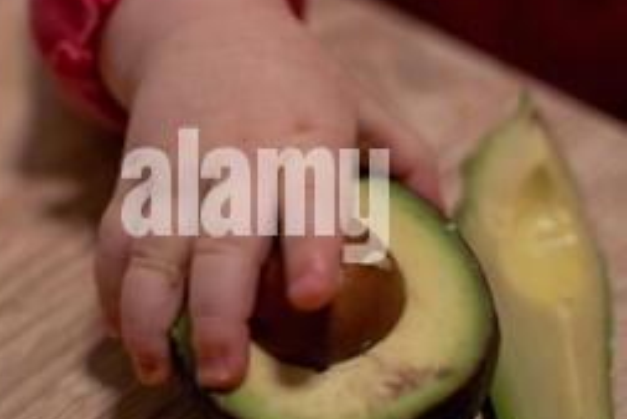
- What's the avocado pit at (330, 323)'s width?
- about 3.2 centimetres
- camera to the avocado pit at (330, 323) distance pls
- about 36.8 centimetres
